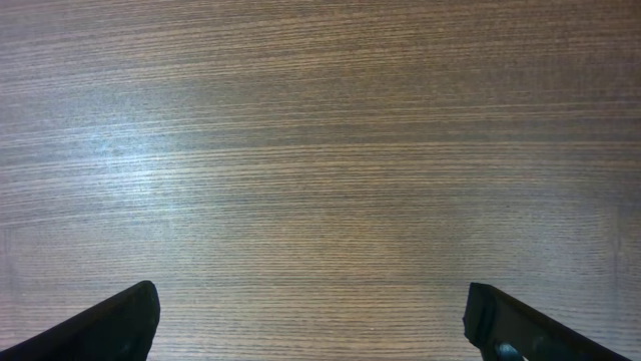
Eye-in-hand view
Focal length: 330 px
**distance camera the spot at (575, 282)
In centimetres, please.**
~21.9 cm

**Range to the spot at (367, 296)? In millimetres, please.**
~230 mm

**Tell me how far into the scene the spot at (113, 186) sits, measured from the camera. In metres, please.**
~0.246 m

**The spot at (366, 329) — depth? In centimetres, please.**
~23.0 cm

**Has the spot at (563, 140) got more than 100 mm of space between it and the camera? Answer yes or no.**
yes

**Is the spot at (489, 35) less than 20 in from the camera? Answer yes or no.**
yes

